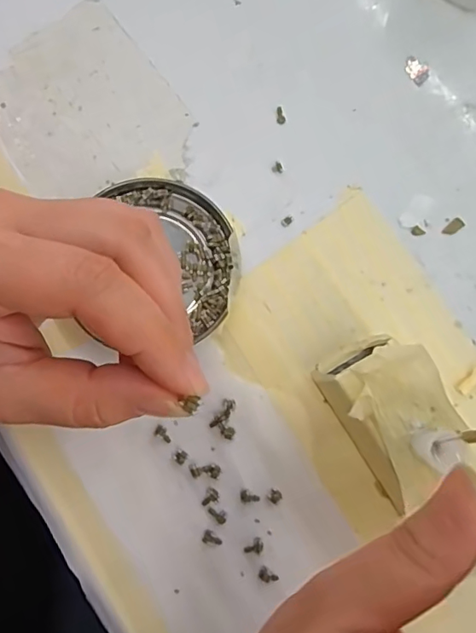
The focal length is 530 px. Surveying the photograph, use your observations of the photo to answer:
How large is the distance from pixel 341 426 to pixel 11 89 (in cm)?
22.6

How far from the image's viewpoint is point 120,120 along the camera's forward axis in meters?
0.25

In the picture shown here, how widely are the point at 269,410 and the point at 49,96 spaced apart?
18.4 centimetres

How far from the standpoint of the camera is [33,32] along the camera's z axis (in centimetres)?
24.7

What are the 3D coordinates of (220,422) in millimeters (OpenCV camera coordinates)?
(-9, 45, 235)

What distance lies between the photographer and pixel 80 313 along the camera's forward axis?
13.3 centimetres

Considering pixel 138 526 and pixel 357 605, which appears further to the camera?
pixel 138 526

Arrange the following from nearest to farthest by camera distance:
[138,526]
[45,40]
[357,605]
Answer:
[357,605] → [138,526] → [45,40]

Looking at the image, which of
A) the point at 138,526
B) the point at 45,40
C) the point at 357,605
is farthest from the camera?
the point at 45,40

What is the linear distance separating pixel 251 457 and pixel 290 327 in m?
0.06

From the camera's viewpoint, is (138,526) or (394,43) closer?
(138,526)

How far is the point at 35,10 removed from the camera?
25.0 cm

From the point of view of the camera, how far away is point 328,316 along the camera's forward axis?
250mm

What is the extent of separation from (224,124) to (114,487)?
177 mm

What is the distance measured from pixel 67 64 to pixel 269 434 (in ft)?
0.67

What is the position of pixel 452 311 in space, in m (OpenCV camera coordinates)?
(0.096, -0.004, 0.258)

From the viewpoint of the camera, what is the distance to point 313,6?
0.27 metres

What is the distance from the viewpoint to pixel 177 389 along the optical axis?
146 millimetres

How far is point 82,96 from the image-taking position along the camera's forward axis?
0.810 ft

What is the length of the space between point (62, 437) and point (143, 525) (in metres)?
0.05

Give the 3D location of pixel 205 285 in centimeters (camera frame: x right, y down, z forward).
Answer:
(-1.6, -1.5, 24.0)

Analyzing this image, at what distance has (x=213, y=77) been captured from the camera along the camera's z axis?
10.15 inches

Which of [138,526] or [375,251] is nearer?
[138,526]
